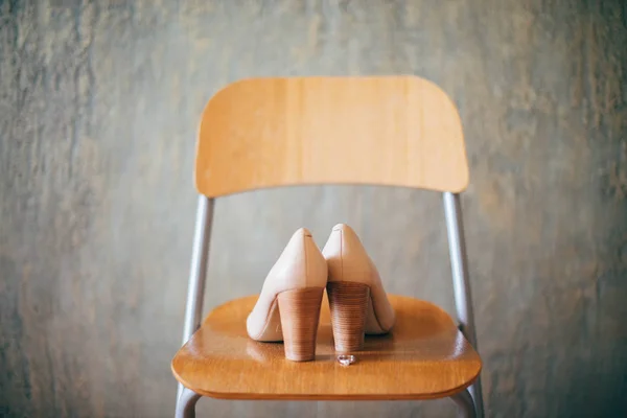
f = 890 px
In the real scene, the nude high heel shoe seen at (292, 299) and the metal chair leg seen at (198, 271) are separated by 0.25 metres, point to point.
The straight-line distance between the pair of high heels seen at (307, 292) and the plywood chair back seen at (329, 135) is 0.33 metres.
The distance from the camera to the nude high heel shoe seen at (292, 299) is 1.01 metres.
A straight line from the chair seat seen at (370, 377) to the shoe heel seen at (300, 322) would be 0.10 metres long.
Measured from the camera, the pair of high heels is 1.01 metres away.
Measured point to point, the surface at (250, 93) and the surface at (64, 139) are 0.43 metres apart.
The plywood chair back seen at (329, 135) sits 1.27 metres from the camera.
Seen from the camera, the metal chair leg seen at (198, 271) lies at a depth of 1.22 metres.
